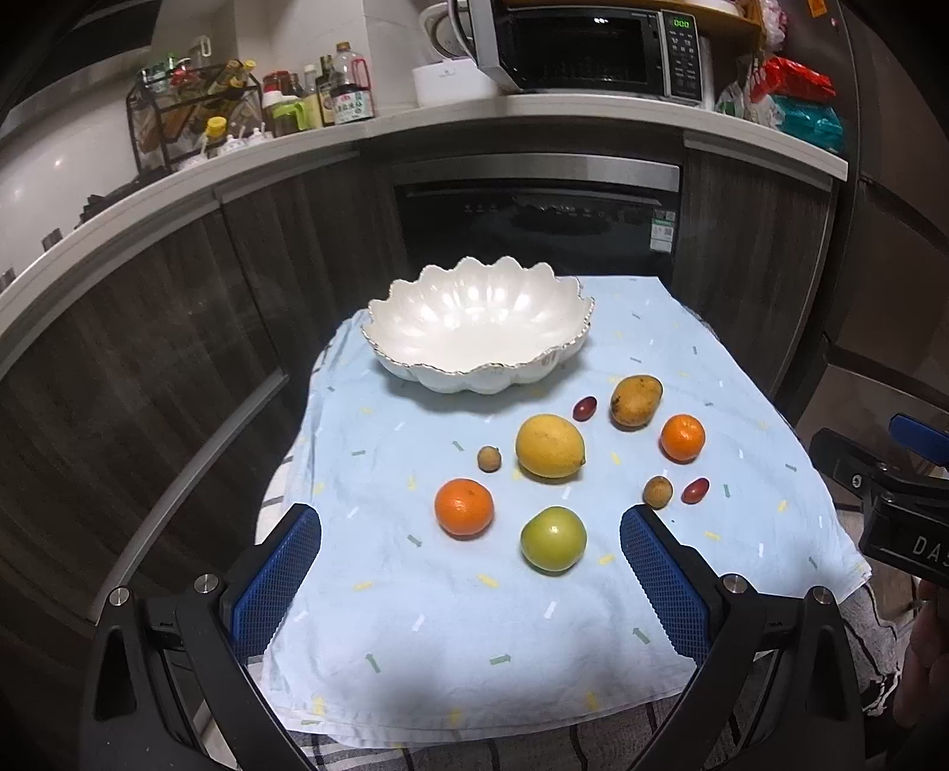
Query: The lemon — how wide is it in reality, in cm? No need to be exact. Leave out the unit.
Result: 6
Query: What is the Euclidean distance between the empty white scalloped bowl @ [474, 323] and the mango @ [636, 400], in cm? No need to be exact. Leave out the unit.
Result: 26
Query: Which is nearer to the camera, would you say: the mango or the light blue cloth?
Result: light blue cloth
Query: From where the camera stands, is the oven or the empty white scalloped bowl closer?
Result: empty white scalloped bowl
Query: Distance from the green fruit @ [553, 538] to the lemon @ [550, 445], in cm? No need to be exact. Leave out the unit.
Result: 8
